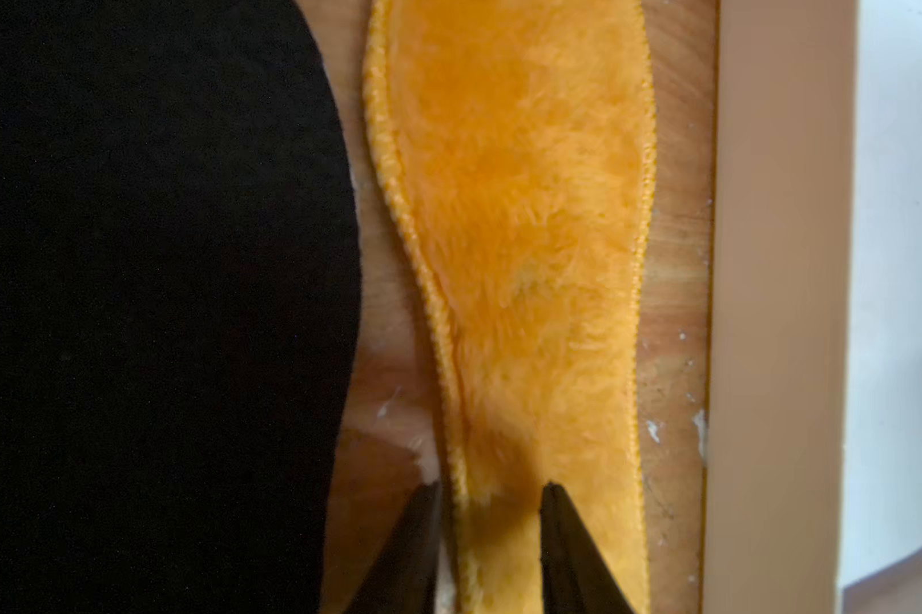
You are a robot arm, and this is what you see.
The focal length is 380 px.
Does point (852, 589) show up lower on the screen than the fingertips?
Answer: Yes.
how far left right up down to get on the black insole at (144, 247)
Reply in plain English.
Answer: Shift it 5.9 cm left and 6.3 cm up.
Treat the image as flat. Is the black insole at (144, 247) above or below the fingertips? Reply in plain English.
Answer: The black insole at (144, 247) appears above the fingertips in the image.
